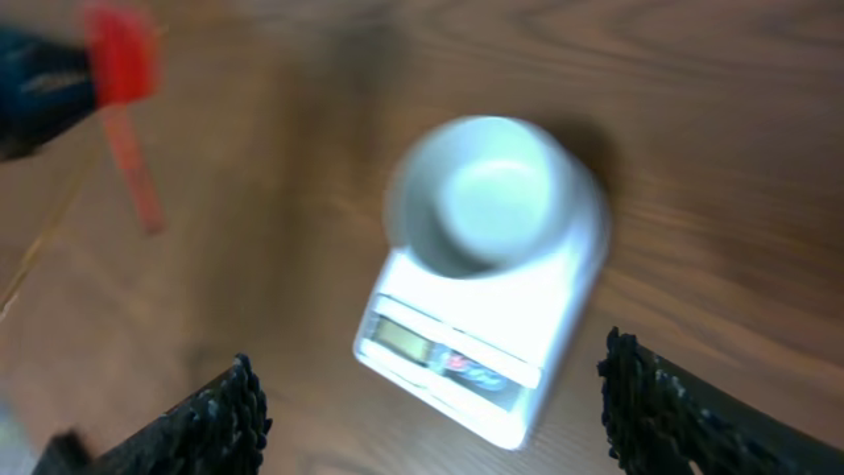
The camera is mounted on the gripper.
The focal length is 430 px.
lateral delta fingertips to the scale near (464,337)
[cm] Roughly is fine.
Roughly 3 cm to the right.
How far must I push the gripper forward so the fingertips line up with the scale near (464,337)? [cm] Roughly is fine.
Around 19 cm to go.
